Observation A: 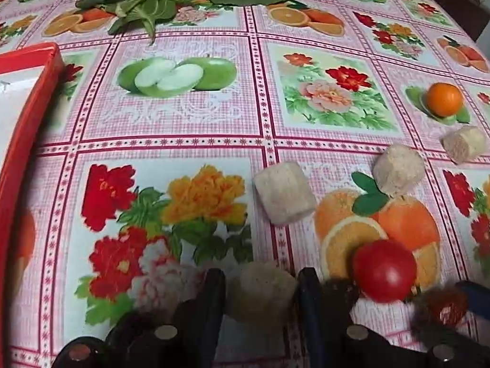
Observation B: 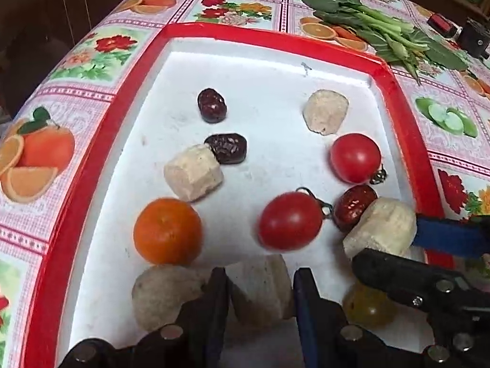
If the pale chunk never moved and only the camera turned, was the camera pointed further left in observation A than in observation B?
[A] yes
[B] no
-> [A] yes
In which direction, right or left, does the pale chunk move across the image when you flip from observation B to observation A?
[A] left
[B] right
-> [B] right
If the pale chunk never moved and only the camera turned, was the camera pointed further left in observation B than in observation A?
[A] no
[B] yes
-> [A] no
